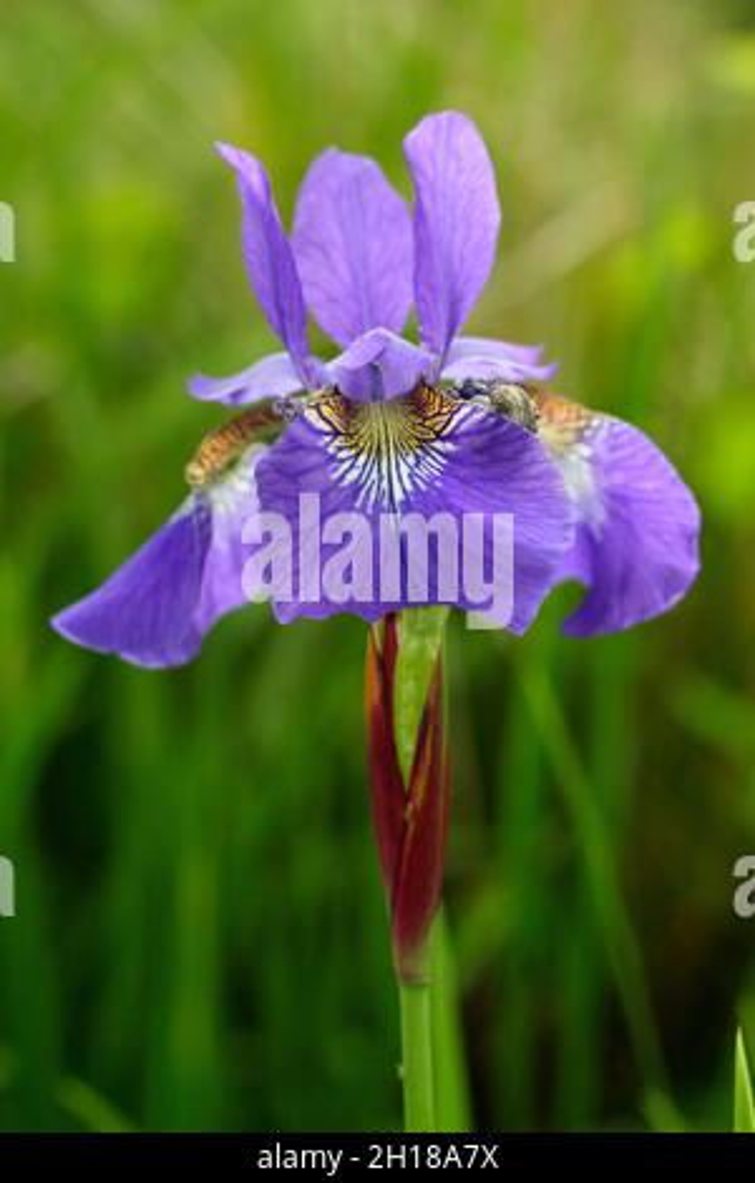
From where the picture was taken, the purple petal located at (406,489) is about 34.7 centimeters away.
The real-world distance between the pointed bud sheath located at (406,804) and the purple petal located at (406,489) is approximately 4.2 centimeters.
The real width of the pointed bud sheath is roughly 1.0 centimeters.
